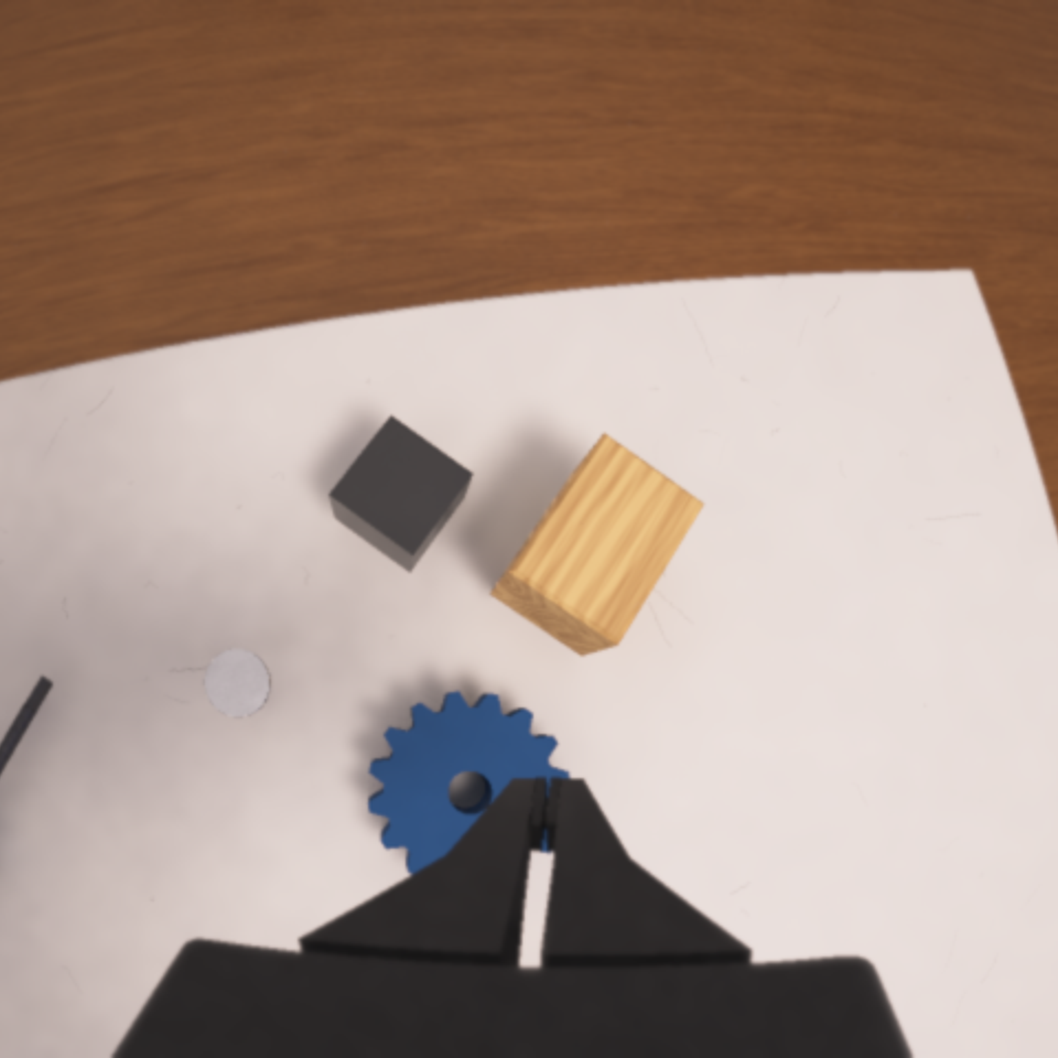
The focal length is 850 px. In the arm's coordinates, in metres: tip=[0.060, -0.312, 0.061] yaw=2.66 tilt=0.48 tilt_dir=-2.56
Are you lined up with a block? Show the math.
Block: at (598, 549)
Spot straight below the gripper: (500, 767)
Error right in the picture: about 0.021 m
Error up in the picture: about 0.056 m
Picture right, in the arm's axes = (cos(yaw), sin(yaw)) = (cos(2.66), sin(2.66)) = (-0.886, 0.463)
Picture up, in the arm's axes = (-sin(yaw), cos(yaw)) = (-0.463, -0.886)
Move = error right * picture right + error up * picture up = 0.021 * (-0.886, 0.463) + 0.056 * (-0.463, -0.886) = (-0.045, -0.040) m
New position = tip + move = (0.060, -0.312) + (-0.045, -0.040) = (0.015, -0.352) m
Length of the move = sqrt((-0.045)^2 + (-0.040)^2) = 0.060 m
Lined up (within 0.02 m)? 0.060 >= 0.02, so no
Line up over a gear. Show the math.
Gear: at (446, 757)
Spot straight below the gripper: (500, 767)
Error right in the picture: about -0.015 m
Error up in the picture: about 0.002 m
Picture right, in the arm's axes = (cos(yaw), sin(yaw)) = (cos(2.66), sin(2.66)) = (-0.886, 0.463)
Picture up, in the arm's axes = (-sin(yaw), cos(yaw)) = (-0.463, -0.886)
Move = error right * picture right + error up * picture up = -0.015 * (-0.886, 0.463) + 0.002 * (-0.463, -0.886) = (0.012, -0.009) m
New position = tip + move = (0.060, -0.312) + (0.012, -0.009) = (0.072, -0.321) m
Length of the move = sqrt(0.012^2 + (-0.009)^2) = 0.015 m
Lined up before moving (within 0.02 m)? 0.015 < 0.02, so yes
